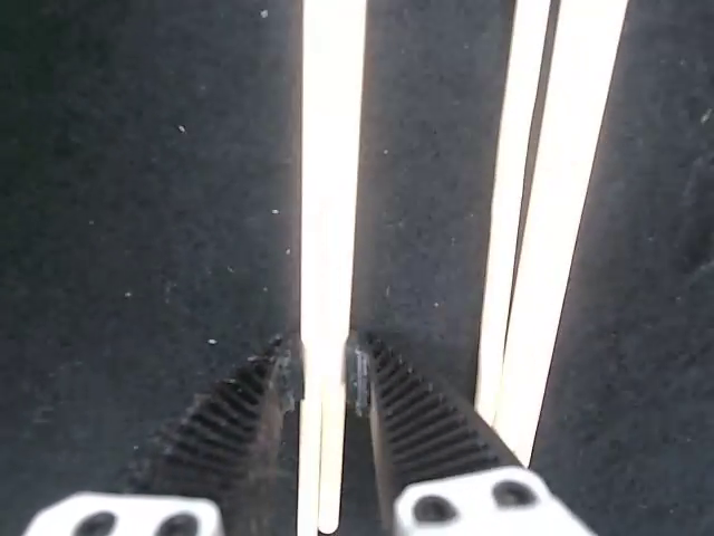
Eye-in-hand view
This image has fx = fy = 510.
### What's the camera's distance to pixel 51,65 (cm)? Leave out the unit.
10.3

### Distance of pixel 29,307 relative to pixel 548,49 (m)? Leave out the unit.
0.131

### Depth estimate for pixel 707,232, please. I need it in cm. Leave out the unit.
11.9

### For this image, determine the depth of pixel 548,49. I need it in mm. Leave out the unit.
103

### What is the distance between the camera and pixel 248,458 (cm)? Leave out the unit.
8.7

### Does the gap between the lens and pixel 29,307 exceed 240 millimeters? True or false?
False.

